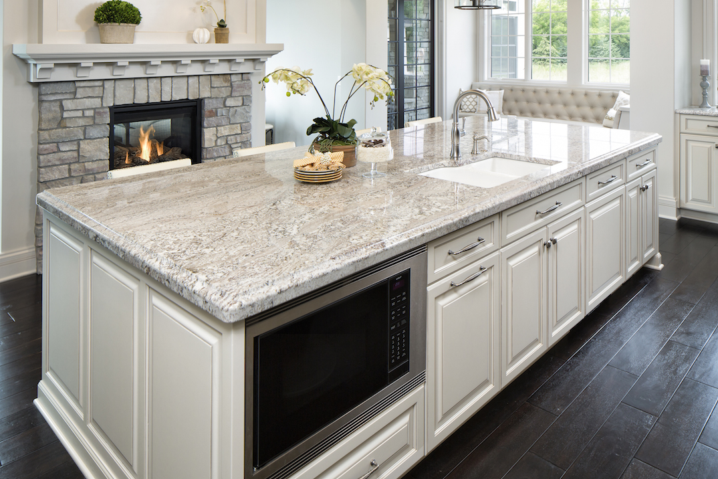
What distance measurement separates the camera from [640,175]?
3.40 meters

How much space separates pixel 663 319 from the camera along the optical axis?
3122 mm

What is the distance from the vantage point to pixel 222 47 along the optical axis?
4.48 meters

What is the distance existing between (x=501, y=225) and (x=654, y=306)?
166 centimetres

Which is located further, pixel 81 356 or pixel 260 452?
pixel 81 356

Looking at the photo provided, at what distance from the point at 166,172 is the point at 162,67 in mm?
1965

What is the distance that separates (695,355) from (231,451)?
2350 mm

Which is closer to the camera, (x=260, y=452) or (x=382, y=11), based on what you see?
(x=260, y=452)

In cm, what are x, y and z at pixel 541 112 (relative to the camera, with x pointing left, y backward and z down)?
(-243, -775, -169)

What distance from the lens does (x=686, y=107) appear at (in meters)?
4.95

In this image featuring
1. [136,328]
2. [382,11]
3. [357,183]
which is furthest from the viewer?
[382,11]

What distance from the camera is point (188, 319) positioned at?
1.42 meters

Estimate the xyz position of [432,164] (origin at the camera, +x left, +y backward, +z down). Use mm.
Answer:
(-347, -2735, -350)

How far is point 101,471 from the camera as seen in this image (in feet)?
6.27

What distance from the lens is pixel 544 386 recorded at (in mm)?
2517

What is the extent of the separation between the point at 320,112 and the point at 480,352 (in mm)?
4950

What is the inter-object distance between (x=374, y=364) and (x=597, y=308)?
6.80ft

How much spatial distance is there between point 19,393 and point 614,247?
9.78ft

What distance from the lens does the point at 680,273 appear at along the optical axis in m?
3.76

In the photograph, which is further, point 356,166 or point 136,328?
point 356,166

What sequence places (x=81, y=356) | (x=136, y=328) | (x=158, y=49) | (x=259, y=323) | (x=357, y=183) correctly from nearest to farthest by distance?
(x=259, y=323), (x=136, y=328), (x=81, y=356), (x=357, y=183), (x=158, y=49)

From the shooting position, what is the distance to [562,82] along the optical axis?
7.69m

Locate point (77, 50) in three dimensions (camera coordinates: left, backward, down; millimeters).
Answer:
(1749, -3643, -1175)
